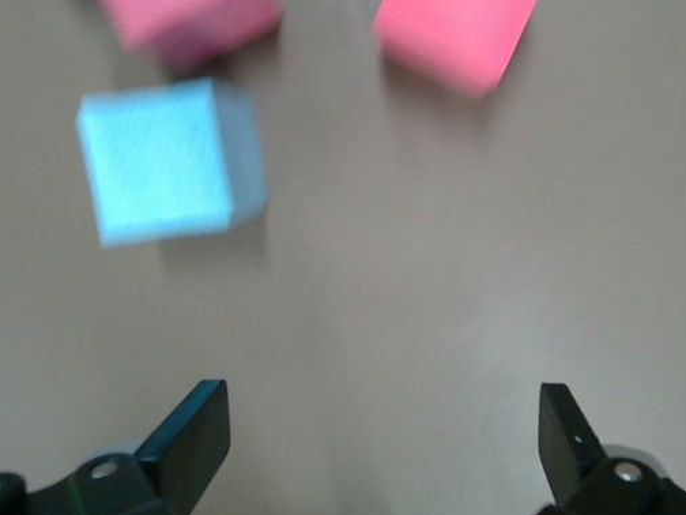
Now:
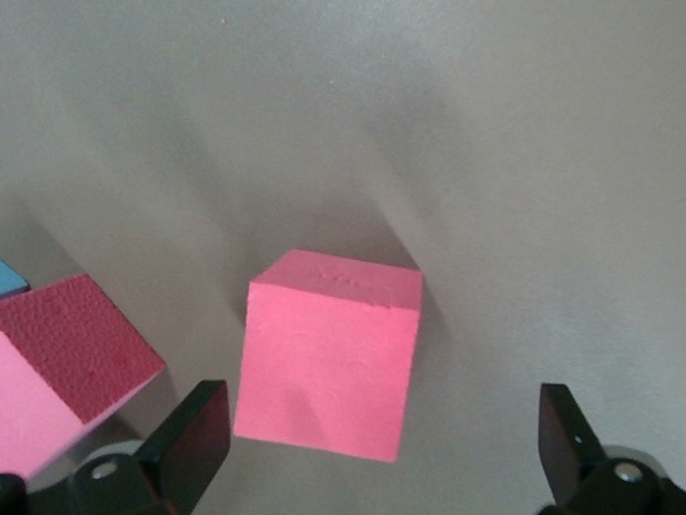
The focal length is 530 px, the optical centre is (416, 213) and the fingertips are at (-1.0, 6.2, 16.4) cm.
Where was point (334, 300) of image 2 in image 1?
out of view
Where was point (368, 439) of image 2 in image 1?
[483, 55]
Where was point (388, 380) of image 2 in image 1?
[514, 9]
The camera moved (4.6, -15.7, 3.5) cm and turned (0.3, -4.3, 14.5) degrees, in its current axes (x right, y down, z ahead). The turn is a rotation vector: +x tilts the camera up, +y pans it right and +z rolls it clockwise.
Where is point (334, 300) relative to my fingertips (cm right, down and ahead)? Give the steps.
Match in image 1: out of view, so can't triangulate
Depth by eye ≈ 18.7 cm
Right of the camera = (x − centre x) × depth ÷ focal length = (334 − 416) × 18.7 ÷ 530 = -2.9 cm
Down from the camera = (y − centre y) × depth ÷ focal length = (300 − 213) × 18.7 ÷ 530 = 3.1 cm
From the fingertips = (right, down, depth) − fingertips = (-2.9, 3.1, 18.7) − (-1.0, 6.2, 16.4) = (-1.9, -3.1, 2.3) cm
If I closed now, would that point be between the fingertips? no
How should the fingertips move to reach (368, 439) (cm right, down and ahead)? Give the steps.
Match in image 1: (483, 55)
Lens distortion: small
With the camera's turn undone = (483, 55) rotated by (-0.3, 4.3, -14.5) degrees = (481, 40)
Shift in y = 40 − 439 = -399 px
Pixels from centre = 40 − 213 = -173 px
Depth = (focal length × move down − pixels from centre × move ahead) ÷ shift = (530 × (-15.7) − (-173) × 3.5) ÷ (-399) = (-8321 − (-605.5)) ÷ (-399) = -7715.5 ÷ (-399) = 19.3 cm
Right of the camera = (x − centre x) × depth ÷ focal length = (368 − 416) × 19.3 ÷ 530 = -1.7 cm
Down from the camera = (y − centre y) × depth ÷ focal length = (439 − 213) × 19.3 ÷ 530 = 8.2 cm
From the fingertips = (right, down, depth) − fingertips = (-1.7, 8.2, 19.3) − (-1.0, 6.2, 16.4) = (-0.7, 2.0, 2.9) cm
If I closed now, would that point be between the fingertips? no
